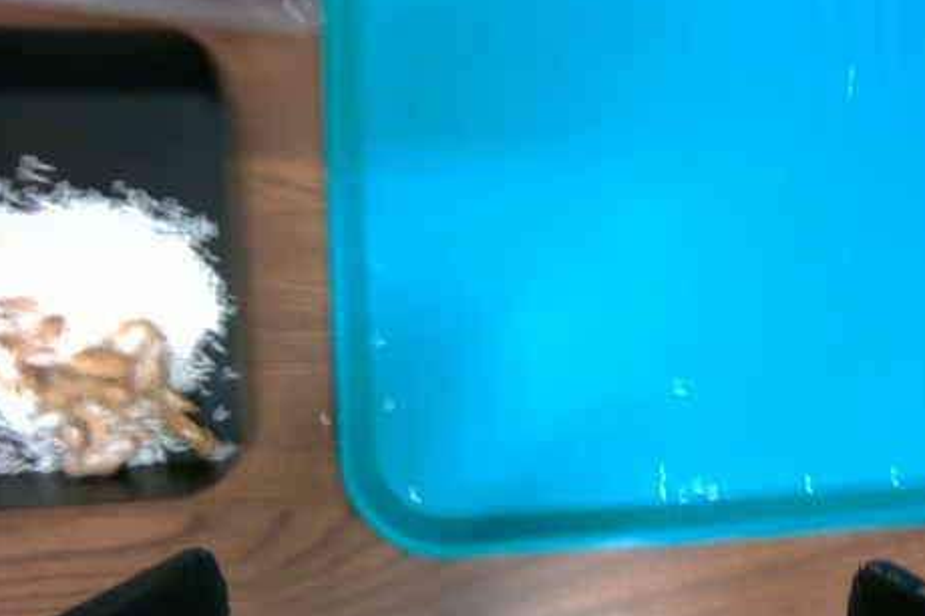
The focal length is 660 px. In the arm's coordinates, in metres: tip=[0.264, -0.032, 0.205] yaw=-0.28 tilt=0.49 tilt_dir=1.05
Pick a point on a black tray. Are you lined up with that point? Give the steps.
Black tray: pixel (97, 101)
Where the gripper would land: (479, 431)
Error right in the picture ≈ -0.172 m
Error up in the picture ≈ 0.146 m
Picture right, in the arm's axes = (cos(yaw), sin(yaw)) = (cos(-0.28), sin(-0.28)) = (0.961, -0.276)
Picture up, in the arm's axes = (-sin(yaw), cos(yaw)) = (0.276, 0.961)
Move = error right · picture right + error up · picture up = -0.172 · (0.961, -0.276) + 0.146 · (0.276, 0.961) = (-0.125, 0.188) m
Goal = tip + move = (0.264, -0.032) + (-0.125, 0.188) = (0.139, 0.156) m
Length of the move = √((-0.125)² + 0.188²) = 0.226 m
Lined up (within 0.02 m)? 0.226 ≥ 0.02, so no
